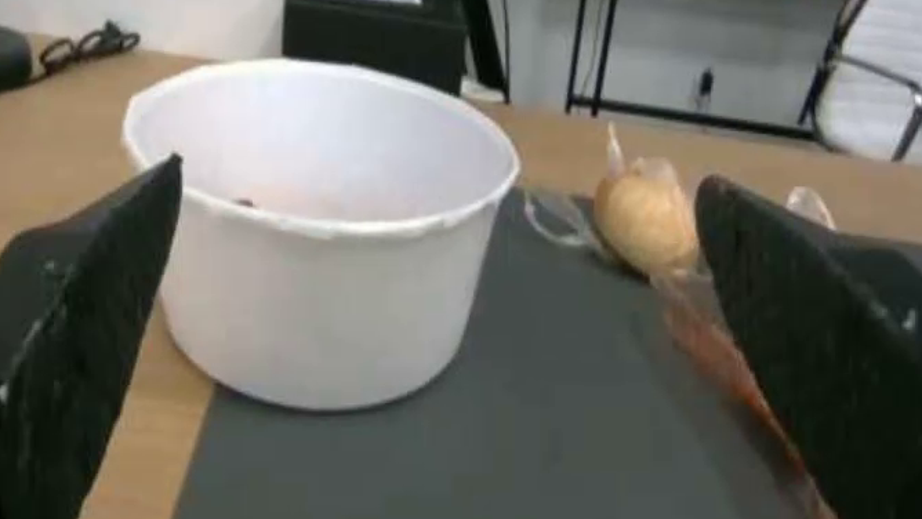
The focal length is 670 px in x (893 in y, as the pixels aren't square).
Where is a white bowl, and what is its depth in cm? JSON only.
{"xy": [322, 238], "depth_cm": 29.6}
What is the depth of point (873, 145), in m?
2.18
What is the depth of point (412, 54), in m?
0.73
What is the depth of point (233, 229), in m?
0.30
